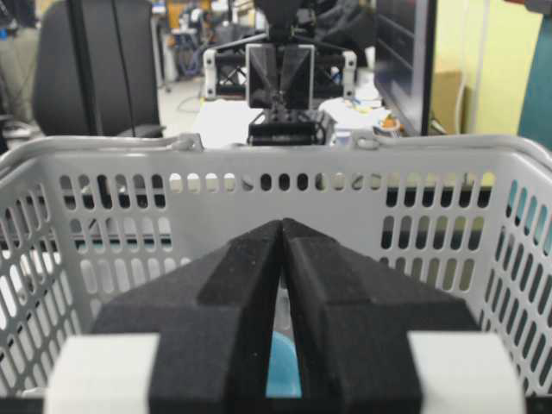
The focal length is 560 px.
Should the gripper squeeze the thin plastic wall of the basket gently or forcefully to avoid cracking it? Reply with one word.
Gently
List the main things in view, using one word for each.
Basket, gripper, chair, monitor
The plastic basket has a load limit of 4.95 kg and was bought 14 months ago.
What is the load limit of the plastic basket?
The load limit of the plastic basket is 4.95 kg.
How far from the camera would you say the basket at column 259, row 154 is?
about 443 mm
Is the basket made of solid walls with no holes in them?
No, its walls are full of holes.
